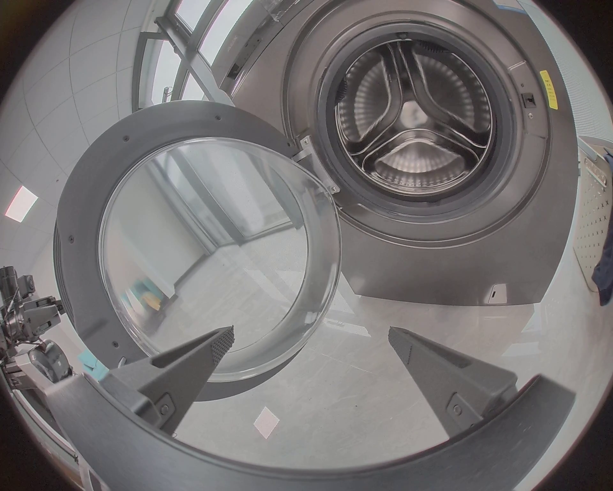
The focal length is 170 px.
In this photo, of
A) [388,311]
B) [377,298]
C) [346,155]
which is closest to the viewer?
[346,155]

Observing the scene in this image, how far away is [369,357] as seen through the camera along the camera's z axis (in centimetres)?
39.5

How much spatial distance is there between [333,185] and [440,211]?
8.44 inches

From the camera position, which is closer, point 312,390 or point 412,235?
point 412,235

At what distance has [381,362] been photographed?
1.195ft

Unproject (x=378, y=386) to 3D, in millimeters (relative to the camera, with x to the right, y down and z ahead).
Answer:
(179, 354, 319)

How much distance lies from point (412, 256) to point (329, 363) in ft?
1.283

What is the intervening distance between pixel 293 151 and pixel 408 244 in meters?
0.302

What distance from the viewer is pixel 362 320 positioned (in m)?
0.505

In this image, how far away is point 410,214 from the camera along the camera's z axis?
0.926 ft

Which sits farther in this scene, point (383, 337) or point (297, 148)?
point (383, 337)

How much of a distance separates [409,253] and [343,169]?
0.233 meters

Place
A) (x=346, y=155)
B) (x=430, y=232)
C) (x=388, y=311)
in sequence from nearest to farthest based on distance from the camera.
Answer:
(x=430, y=232), (x=346, y=155), (x=388, y=311)

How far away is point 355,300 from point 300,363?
0.295 meters

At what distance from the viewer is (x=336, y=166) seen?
0.992 feet

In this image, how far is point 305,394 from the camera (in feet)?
1.278

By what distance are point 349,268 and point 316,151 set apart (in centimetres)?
34.2

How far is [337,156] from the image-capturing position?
0.291 meters

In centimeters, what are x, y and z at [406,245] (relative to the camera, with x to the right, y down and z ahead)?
(21.5, 0.1, 32.8)

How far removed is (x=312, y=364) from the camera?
466 mm

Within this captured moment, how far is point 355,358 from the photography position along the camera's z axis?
0.416 meters

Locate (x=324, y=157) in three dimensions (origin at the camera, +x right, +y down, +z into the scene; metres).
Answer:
(0.034, -0.173, 0.303)

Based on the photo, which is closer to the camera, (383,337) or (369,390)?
(369,390)
